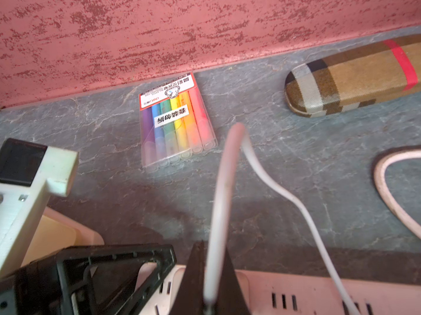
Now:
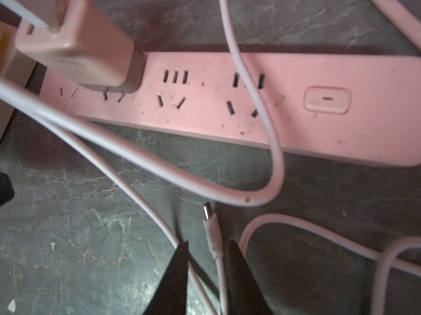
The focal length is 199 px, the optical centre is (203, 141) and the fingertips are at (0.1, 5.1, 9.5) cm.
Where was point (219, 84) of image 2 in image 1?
[331, 314]
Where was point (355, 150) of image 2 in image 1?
out of view
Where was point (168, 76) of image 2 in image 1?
[277, 301]
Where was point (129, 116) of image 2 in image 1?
out of view
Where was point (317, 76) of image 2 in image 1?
out of view
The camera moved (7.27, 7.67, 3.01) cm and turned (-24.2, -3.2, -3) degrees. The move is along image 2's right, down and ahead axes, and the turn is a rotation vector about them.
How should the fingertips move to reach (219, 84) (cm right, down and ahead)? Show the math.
Match in image 1: (331, 314)
Lens distortion: small, but non-square pixels can throw off triangulation
Depth by eye ≈ 10.7 cm
Right of the camera ≈ 0.8 cm
Down from the camera ≈ -2.9 cm
Offset = (right, down, depth) − fingertips = (0.8, -2.9, 10.7) − (0.1, 5.1, 9.5) = (0.7, -8.0, 1.2) cm
Between the fingers? no
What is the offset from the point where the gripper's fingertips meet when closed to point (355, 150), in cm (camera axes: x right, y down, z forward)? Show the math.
Match in image 1: out of view, so can't triangulate
Depth by eye ≈ 8.5 cm
Right of the camera = (x − centre x) × depth / focal length = (355 − 203) × 8.5 / 199 = 6.5 cm
Down from the camera = (y − centre y) × depth / focal length = (150 − 141) × 8.5 / 199 = 0.4 cm
Offset = (right, down, depth) − fingertips = (6.5, 0.4, 8.5) − (0.1, 5.1, 9.5) = (6.4, -4.7, -1.0) cm
Between the fingers? no
